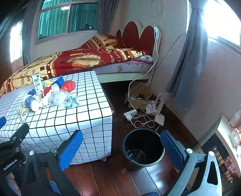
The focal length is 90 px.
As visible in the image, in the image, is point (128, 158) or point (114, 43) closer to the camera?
point (128, 158)

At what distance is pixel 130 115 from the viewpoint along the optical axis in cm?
87.5

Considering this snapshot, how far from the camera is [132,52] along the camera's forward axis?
0.87 meters

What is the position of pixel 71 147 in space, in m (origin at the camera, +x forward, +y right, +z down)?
(0.081, -0.054, 0.048)

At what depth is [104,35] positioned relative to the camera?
56.61 inches

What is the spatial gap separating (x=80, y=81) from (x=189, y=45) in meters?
0.82

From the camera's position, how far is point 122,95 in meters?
1.24

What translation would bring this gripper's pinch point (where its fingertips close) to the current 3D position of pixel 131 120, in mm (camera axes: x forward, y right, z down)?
(741, 92, 125)

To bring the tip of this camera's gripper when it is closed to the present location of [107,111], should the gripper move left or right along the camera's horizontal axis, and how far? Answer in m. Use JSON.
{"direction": "left", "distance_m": 0.051}

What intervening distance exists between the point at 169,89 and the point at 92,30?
6.885 ft

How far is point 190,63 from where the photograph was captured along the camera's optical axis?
1.574ft

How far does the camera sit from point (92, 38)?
4.876 ft

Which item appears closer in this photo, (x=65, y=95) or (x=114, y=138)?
(x=65, y=95)

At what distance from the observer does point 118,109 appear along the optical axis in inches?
39.81

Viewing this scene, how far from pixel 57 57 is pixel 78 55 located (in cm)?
35.8

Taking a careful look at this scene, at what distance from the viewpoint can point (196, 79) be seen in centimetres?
47.2

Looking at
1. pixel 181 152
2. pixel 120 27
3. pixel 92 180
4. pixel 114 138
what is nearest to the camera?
pixel 181 152

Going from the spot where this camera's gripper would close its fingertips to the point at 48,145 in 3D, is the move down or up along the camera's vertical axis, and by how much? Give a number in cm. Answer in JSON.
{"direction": "down", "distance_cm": 14.5}

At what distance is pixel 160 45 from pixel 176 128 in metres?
0.97

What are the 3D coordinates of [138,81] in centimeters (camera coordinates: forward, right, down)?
(113.5, 21.7, -28.5)

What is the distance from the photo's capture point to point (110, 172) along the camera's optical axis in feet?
1.61

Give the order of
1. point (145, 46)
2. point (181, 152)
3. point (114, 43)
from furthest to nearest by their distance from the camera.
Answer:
point (114, 43) > point (145, 46) > point (181, 152)

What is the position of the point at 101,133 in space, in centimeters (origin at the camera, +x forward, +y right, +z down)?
(37.0, -8.5, 12.6)

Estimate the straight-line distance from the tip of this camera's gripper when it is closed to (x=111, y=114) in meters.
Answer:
0.21

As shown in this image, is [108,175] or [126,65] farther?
[126,65]

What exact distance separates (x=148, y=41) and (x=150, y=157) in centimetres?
123.1

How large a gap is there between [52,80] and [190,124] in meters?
1.27
